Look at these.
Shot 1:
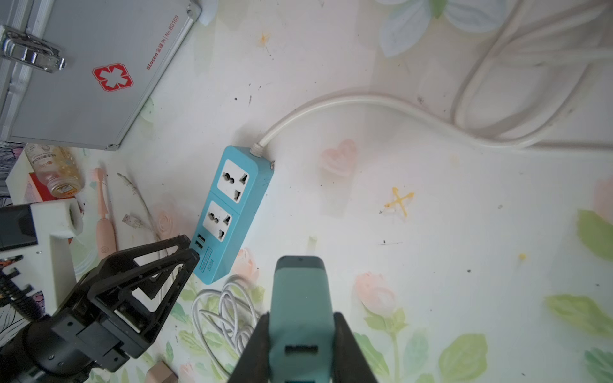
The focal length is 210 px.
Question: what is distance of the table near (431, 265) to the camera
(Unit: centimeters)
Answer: 19.5 cm.

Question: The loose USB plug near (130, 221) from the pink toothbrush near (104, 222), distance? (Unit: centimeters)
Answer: 5.3 cm.

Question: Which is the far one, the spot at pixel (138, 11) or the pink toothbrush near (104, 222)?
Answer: The pink toothbrush near (104, 222).

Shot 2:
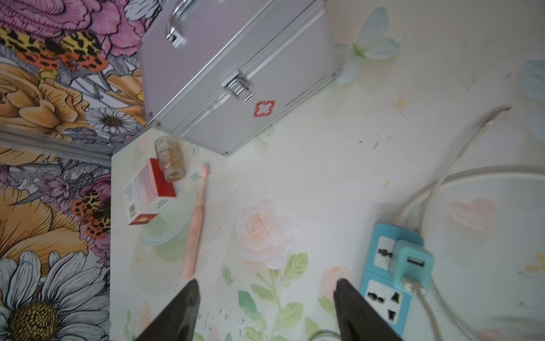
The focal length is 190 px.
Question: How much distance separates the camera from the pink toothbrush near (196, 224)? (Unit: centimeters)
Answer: 39.8 cm.

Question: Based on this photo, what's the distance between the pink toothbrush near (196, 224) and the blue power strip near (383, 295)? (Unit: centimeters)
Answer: 33.7 cm.

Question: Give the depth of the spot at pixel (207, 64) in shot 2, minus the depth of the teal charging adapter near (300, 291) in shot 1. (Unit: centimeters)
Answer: 12.3 cm.

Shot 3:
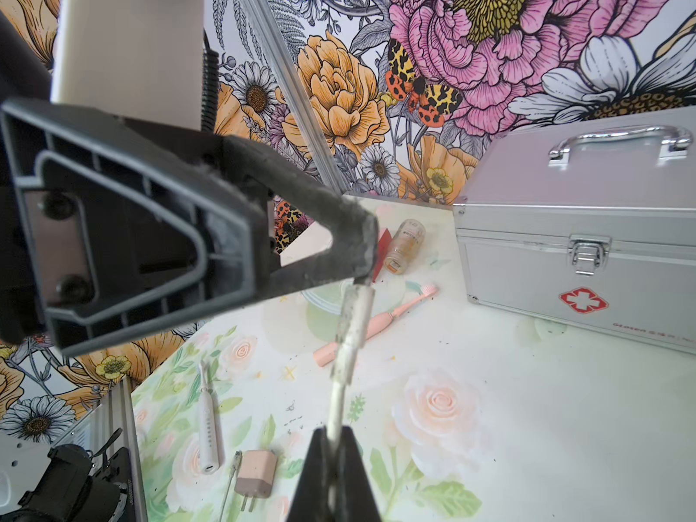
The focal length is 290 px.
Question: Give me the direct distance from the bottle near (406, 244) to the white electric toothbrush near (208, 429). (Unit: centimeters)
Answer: 43.6 cm.

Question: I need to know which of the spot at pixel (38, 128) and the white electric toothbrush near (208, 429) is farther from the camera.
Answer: The white electric toothbrush near (208, 429).

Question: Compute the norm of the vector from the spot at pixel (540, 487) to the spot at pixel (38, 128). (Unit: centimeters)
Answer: 40.2 cm.

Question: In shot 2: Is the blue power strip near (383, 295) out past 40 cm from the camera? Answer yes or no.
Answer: No.

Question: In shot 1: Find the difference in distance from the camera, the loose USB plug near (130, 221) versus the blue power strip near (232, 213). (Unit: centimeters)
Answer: 12.7 cm.

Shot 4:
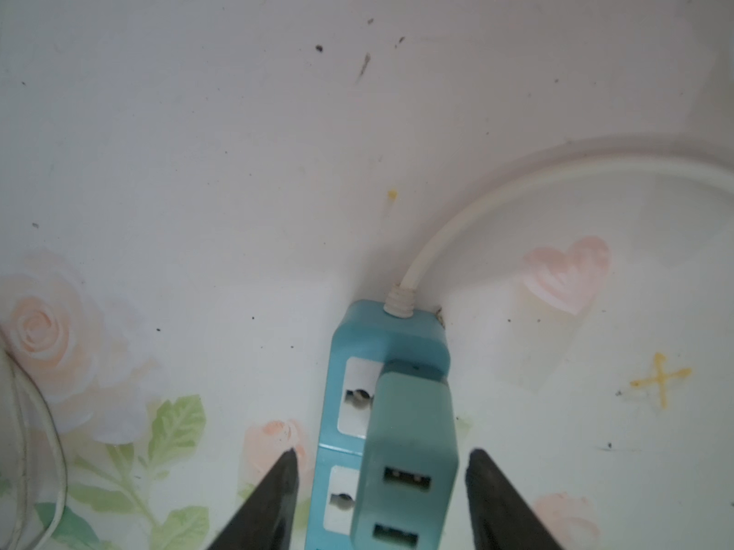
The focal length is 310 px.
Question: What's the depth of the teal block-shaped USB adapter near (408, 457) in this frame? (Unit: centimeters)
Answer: 8.1 cm.

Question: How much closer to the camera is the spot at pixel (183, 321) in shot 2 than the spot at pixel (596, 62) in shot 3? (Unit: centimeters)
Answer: 28.8 cm.

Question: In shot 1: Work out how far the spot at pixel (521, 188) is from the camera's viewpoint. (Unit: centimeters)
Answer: 16.4 cm.

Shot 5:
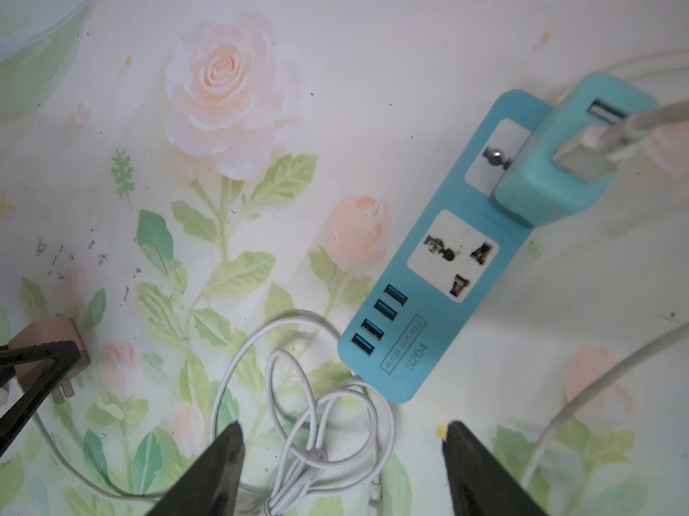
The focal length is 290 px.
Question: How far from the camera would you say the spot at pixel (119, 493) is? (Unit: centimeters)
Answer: 23.6 cm.

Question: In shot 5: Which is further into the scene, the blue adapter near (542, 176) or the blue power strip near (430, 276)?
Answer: The blue power strip.

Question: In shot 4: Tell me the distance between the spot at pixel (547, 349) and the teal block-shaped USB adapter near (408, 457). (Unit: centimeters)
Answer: 10.1 cm.

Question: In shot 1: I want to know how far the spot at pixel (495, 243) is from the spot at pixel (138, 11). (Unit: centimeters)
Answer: 40.0 cm.

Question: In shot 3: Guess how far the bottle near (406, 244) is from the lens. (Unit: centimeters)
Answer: 53.0 cm.

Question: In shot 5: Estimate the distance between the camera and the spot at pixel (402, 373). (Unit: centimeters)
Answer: 15.6 cm.

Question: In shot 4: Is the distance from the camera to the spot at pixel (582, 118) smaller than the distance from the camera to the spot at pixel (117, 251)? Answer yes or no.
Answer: Yes.

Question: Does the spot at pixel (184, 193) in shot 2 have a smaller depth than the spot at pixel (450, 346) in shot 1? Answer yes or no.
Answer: No.

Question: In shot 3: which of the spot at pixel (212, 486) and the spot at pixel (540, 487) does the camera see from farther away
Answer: The spot at pixel (212, 486).

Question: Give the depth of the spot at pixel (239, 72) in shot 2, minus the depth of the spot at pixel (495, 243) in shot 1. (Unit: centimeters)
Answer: 6.4 cm.

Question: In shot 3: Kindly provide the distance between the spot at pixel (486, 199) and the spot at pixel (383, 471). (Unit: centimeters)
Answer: 30.8 cm.

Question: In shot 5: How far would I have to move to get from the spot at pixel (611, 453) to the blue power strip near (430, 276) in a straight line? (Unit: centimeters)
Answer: 14.0 cm.

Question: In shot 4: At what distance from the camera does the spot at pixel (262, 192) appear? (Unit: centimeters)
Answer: 15.3 cm.

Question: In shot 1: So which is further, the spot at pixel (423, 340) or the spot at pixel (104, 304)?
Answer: The spot at pixel (423, 340).

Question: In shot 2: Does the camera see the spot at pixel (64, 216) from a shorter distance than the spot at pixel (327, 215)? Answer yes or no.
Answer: No.

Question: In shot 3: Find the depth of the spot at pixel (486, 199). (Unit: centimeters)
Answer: 33.0 cm.

